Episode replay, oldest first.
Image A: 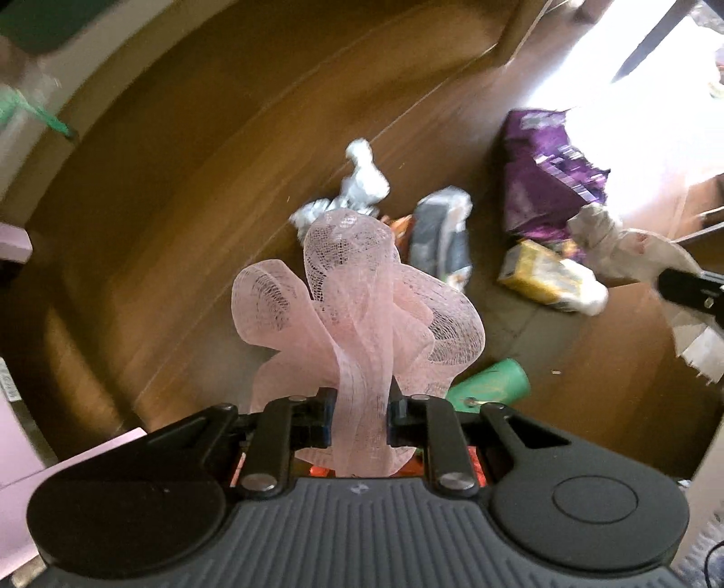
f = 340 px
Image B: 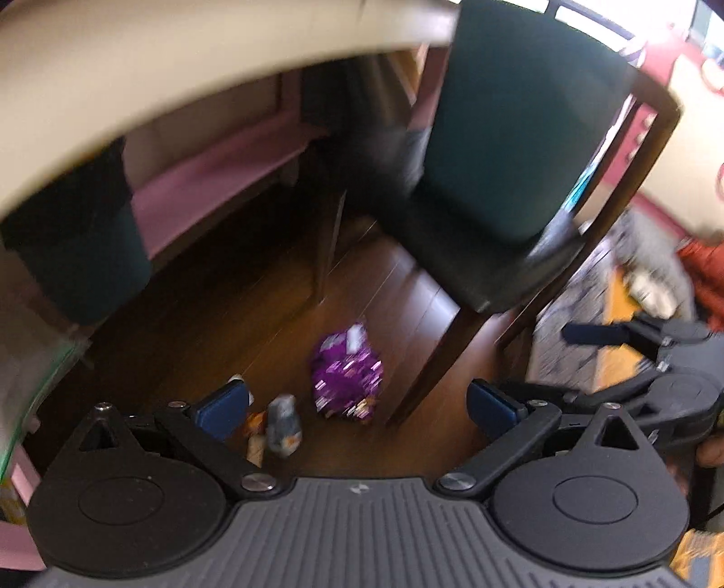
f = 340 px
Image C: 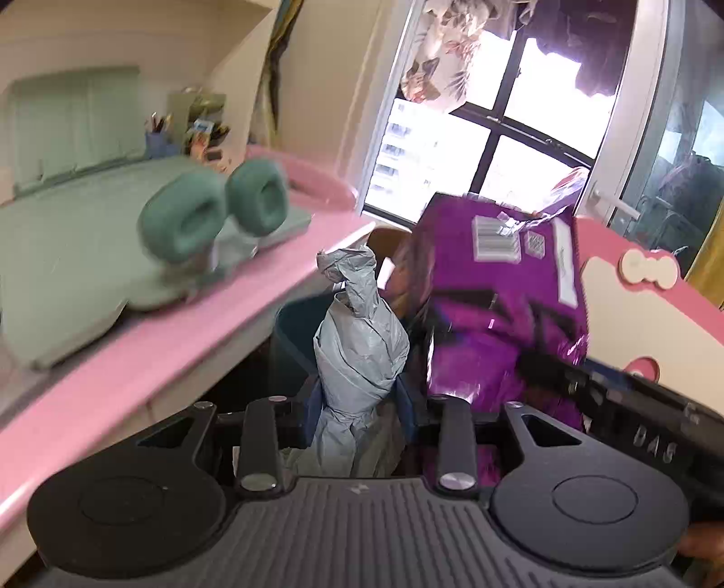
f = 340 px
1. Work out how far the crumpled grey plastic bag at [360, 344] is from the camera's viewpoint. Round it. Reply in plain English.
13 centimetres or so.
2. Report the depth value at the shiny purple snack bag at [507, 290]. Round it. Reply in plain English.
It's 18 centimetres away.
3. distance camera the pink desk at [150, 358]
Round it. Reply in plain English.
About 27 centimetres from the camera.
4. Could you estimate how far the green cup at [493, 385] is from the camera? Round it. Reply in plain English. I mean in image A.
30 centimetres.
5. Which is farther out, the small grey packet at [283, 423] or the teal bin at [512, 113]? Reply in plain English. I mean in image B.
the small grey packet
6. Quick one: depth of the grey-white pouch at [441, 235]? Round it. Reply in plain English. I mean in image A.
Roughly 31 centimetres from the viewpoint.
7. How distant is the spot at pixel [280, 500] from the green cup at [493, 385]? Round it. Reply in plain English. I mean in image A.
They're about 29 centimetres apart.
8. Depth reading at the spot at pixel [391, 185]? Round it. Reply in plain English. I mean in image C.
About 251 centimetres from the camera.
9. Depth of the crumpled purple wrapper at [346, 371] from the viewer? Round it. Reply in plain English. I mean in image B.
Its depth is about 68 centimetres.
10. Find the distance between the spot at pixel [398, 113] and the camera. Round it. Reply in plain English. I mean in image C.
Maybe 217 centimetres.
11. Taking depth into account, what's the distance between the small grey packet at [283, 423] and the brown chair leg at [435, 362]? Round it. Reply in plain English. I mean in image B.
Close to 33 centimetres.
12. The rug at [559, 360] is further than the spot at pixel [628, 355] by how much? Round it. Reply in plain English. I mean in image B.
11 centimetres behind.
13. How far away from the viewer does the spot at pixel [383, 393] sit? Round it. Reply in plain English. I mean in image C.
The camera is 13 centimetres from the spot at pixel [383, 393].
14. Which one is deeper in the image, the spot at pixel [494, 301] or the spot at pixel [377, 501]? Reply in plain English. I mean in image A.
The spot at pixel [494, 301], it's more distant.
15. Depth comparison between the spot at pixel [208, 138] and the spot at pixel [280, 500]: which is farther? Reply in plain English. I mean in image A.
The spot at pixel [208, 138].
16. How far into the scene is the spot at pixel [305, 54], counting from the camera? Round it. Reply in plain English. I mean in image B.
The spot at pixel [305, 54] sits about 19 centimetres away.
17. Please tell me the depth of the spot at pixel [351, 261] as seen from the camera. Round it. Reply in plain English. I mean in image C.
The depth is 13 centimetres.
